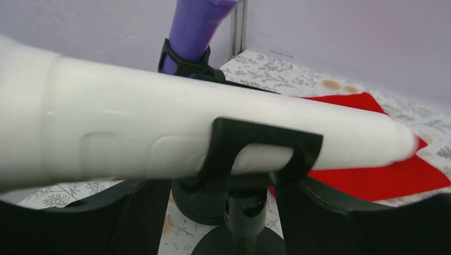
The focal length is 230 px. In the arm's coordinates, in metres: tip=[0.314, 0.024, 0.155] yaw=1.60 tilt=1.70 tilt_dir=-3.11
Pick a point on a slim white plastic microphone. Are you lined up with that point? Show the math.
Slim white plastic microphone: pixel (100, 120)
Spot straight below the gripper: (218, 240)
Error right in the picture ≈ -0.036 m
Error up in the picture ≈ -0.049 m (as if seen from straight overhead; perspective puts the point's pixel above the landing spot)
Picture right, in the arm's axes = (cos(yaw), sin(yaw)) = (cos(1.60), sin(1.60)) = (-0.029, 1.000)
Picture up, in the arm's axes = (-sin(yaw), cos(yaw)) = (-1.000, -0.029)
Move = error right · picture right + error up · picture up = -0.036 · (-0.029, 1.000) + (-0.049) · (-1.000, -0.029) = (0.050, -0.035) m
Goal = tip + move = (0.314, 0.024) + (0.050, -0.035) = (0.364, -0.011) m
Length of the move = √(0.050² + (-0.035)²) = 0.061 m
Lined up (within 0.02 m)? 0.061 ≥ 0.02, so no
